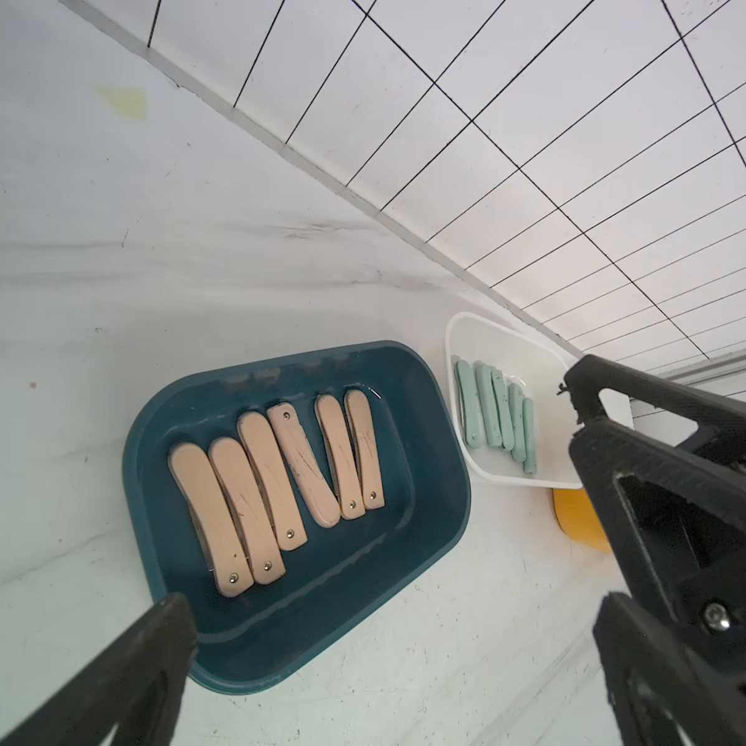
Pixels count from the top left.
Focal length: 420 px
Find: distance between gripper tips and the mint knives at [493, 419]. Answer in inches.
16.8
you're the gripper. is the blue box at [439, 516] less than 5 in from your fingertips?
No
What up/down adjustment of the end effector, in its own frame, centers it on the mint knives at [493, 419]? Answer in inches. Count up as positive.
-7.2
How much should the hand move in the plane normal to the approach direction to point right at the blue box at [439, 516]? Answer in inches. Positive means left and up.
[-1.9, -7.2]
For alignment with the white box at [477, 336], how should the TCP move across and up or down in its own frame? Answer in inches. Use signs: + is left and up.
[-4.3, -3.7]
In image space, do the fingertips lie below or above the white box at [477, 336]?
Below
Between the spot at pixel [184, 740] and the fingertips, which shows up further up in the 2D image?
The fingertips
